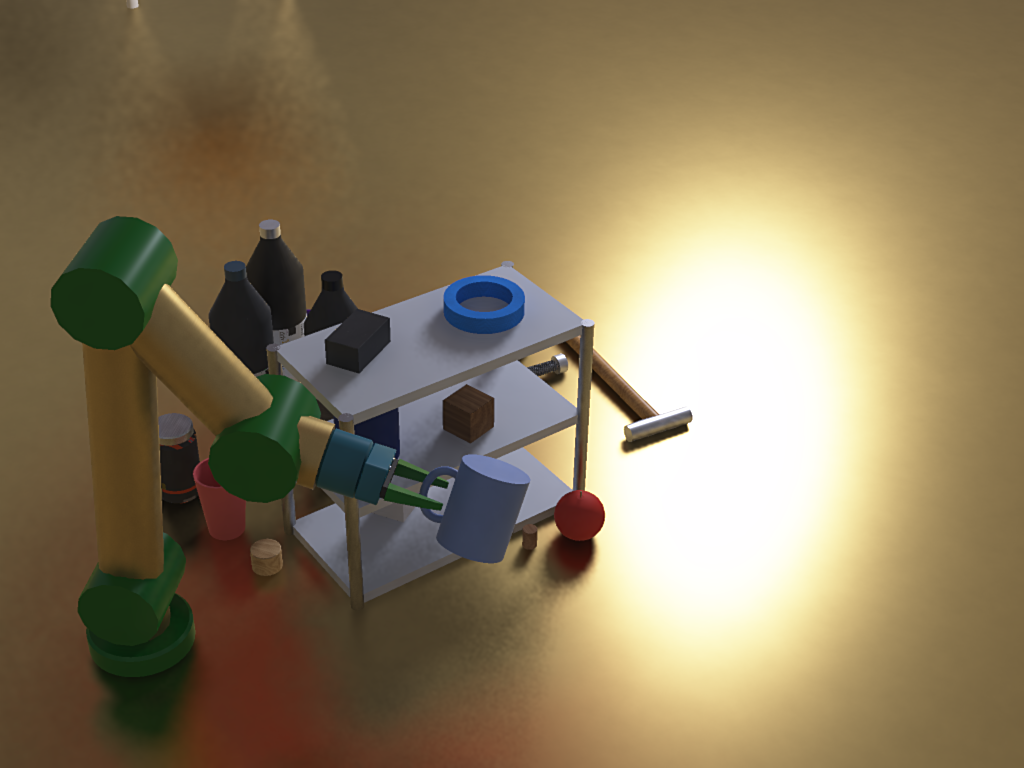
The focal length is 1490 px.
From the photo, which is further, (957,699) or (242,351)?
(242,351)

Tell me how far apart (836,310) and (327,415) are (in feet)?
3.132

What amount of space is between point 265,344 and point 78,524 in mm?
364

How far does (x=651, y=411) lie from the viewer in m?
2.298

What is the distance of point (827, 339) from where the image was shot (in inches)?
99.03

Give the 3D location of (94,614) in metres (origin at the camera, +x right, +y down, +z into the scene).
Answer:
(-0.510, 0.282, 1.822)

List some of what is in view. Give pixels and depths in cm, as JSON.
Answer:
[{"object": "mug", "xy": [479, 507], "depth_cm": 166.9}, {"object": "hammer", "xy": [636, 401], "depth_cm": 232.2}]

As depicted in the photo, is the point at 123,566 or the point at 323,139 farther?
the point at 323,139

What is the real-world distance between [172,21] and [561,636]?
2240 mm

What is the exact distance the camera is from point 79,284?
5.049 feet

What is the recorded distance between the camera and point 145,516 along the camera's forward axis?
1758 millimetres

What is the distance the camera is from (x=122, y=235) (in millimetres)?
1582

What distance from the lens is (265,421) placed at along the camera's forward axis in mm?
1646

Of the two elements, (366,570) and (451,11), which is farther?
(451,11)

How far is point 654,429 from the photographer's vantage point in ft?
7.466

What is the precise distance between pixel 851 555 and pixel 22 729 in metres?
1.112

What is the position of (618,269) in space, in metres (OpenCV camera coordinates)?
(0.192, -0.207, 2.691)

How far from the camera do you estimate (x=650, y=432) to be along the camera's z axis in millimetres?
2274
